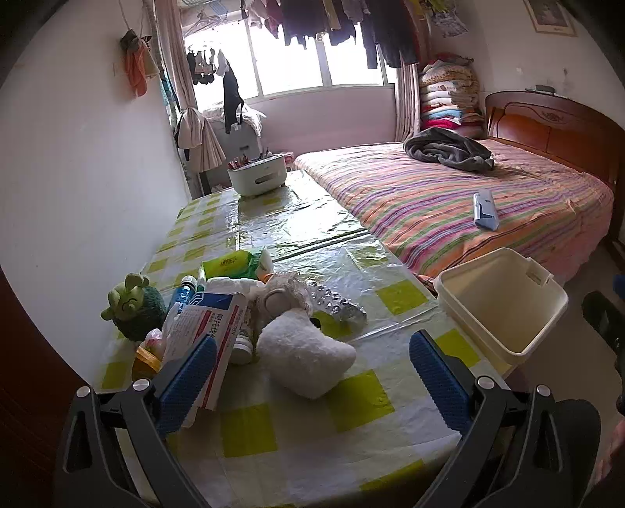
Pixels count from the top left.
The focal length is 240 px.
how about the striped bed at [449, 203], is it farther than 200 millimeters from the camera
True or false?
true
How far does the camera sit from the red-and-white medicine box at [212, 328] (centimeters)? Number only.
22.7
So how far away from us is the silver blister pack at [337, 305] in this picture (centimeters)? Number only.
28.6
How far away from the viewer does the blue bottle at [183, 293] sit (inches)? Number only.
13.2
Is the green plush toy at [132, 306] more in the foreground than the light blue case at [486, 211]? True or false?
true
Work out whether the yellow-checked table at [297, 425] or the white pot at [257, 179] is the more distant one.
white pot
